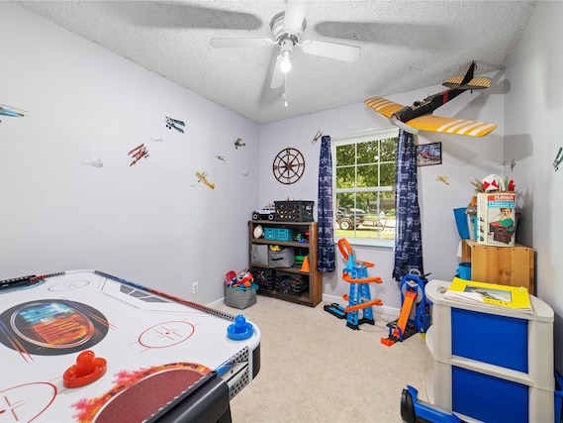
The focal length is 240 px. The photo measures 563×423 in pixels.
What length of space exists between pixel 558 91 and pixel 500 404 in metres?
1.69

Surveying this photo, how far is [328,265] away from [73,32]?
323 centimetres

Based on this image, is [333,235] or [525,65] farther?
[333,235]

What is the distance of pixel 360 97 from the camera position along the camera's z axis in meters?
2.90

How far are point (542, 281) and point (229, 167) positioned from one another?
9.71ft

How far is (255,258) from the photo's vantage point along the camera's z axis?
340cm

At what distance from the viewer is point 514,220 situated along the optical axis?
1609mm

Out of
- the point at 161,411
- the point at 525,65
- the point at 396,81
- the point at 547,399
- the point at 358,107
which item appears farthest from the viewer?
the point at 358,107

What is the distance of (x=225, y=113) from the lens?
3134 millimetres

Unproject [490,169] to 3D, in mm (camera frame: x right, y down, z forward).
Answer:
(1989, -398, 2445)

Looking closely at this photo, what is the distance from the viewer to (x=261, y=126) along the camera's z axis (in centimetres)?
375

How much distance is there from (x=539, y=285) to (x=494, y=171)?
126cm

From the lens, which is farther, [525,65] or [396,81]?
[396,81]

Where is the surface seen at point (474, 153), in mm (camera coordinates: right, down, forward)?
(1892, -576, 2510)

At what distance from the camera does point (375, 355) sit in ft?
6.77

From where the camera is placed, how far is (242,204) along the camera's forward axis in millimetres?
3436

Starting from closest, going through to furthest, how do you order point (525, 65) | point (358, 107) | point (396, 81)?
point (525, 65), point (396, 81), point (358, 107)

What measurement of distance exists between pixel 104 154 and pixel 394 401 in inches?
109

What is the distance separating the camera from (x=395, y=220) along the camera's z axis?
2889 mm

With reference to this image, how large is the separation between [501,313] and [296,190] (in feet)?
8.16

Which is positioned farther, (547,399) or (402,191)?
(402,191)

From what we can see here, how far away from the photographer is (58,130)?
5.46 feet

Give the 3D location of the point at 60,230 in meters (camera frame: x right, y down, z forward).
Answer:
(-1.60, 0.14, 1.68)
